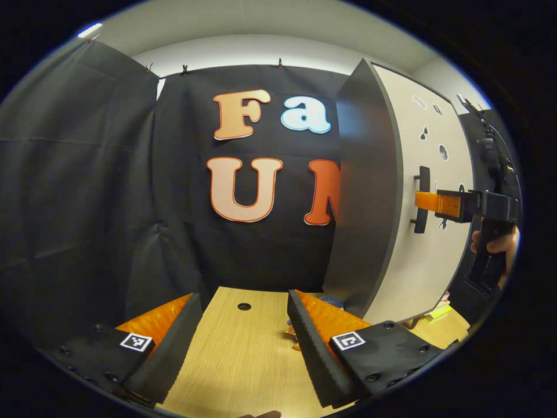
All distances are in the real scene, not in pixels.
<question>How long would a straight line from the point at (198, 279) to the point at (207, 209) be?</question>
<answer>43.4 cm</answer>
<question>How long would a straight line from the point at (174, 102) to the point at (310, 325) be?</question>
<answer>105.4 cm</answer>
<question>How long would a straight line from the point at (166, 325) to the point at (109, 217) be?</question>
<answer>64.4 cm</answer>
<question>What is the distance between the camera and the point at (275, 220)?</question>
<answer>77.3 cm</answer>
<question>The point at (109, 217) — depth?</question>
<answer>44.5 cm</answer>
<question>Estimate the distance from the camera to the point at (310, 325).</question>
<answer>9.3 cm</answer>
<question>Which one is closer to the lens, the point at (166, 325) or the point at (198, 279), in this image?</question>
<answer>the point at (166, 325)</answer>
